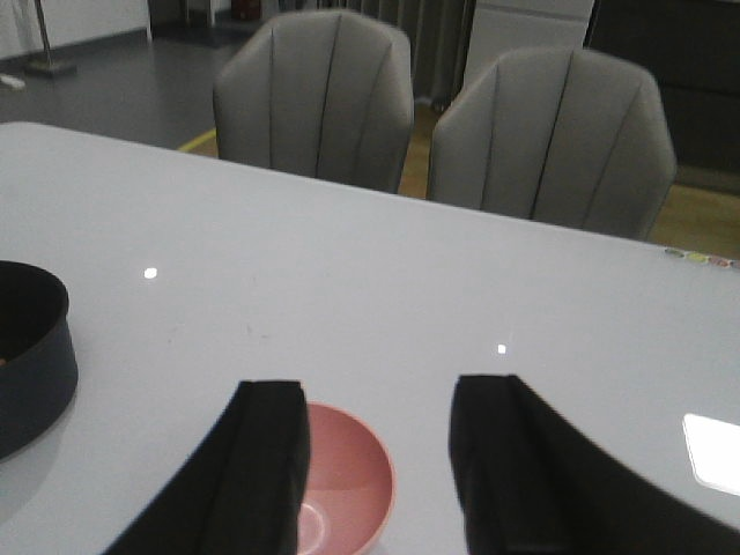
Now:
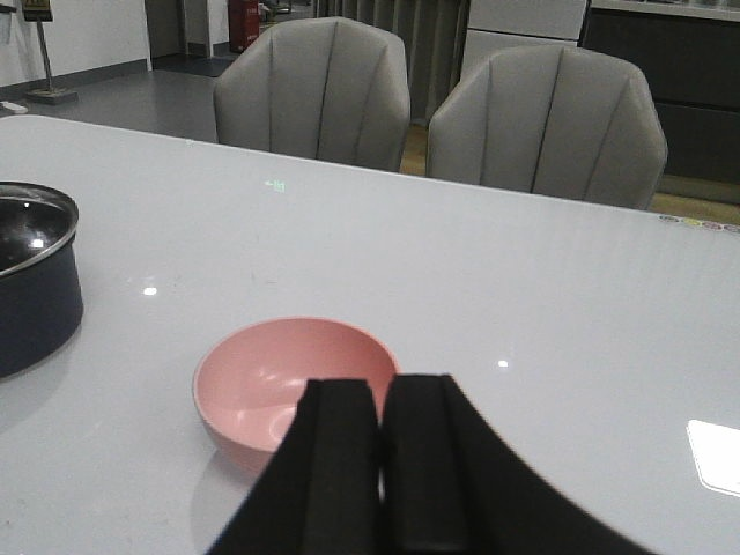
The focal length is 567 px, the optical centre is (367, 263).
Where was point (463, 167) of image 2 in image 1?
[466, 174]
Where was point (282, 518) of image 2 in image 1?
on the gripper
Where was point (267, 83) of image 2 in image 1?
[268, 82]
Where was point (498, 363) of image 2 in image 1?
hidden
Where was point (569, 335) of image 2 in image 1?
[569, 401]
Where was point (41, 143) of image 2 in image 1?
[35, 160]
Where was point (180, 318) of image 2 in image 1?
[175, 382]
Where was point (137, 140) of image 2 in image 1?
[133, 155]
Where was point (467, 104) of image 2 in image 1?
[472, 110]
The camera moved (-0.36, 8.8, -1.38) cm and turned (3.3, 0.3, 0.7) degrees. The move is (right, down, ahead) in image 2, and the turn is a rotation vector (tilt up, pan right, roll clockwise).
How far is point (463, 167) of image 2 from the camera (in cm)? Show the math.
Match in image 1: (466, 174)
Lens distortion: small
Corrected for the turn = (466, 174) rotated by (-3.3, -0.3, -0.7) degrees = (461, 206)
Shift in y = 206 − 167 = 39 px
Pixels from centre = 206 − 263 = -57 px
Depth = (focal length × move down − pixels from centre × move ahead) / shift = (567 × 8.8 − (-57) × (-1.38)) / 39 = (4989.6 − 78.66) / 39 = 4910.94 / 39 = 125.9 cm
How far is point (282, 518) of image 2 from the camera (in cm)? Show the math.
Match in image 1: it moves with the camera, so can't triangulate
Estimated depth ≈ 7.1 cm
